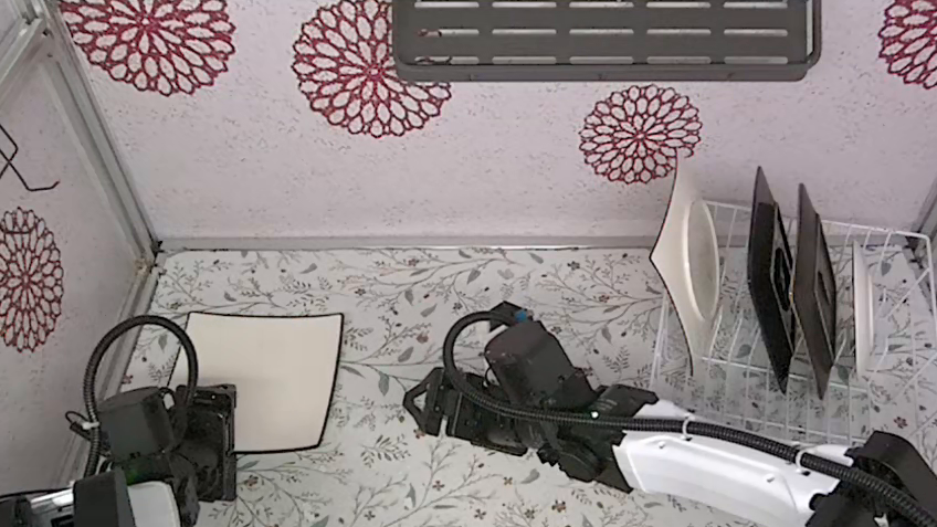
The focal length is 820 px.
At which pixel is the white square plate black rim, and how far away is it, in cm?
(685, 252), 97.3 cm
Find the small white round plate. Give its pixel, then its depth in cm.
(864, 291), 99.8 cm
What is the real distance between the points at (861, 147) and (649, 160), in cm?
29.7
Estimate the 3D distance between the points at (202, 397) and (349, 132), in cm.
42.9
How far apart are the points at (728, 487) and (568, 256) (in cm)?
68.3
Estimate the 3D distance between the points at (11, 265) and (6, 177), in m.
0.138
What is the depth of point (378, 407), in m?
1.058
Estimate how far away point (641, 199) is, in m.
1.234
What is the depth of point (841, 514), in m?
0.499
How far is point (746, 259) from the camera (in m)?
0.924
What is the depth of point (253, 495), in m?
0.975
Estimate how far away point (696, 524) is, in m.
0.952
